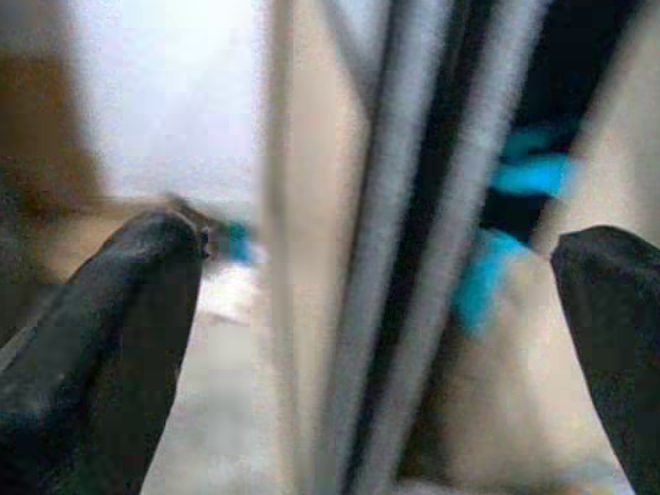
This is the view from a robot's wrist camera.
What's the depth of the point at [96, 288] in this frame?
about 7.1 cm
I want to know how far the point at [188, 260] is from the point at [255, 408].
about 89.6 cm
At what distance from the camera does the point at [144, 314] appear?
about 7.4 cm
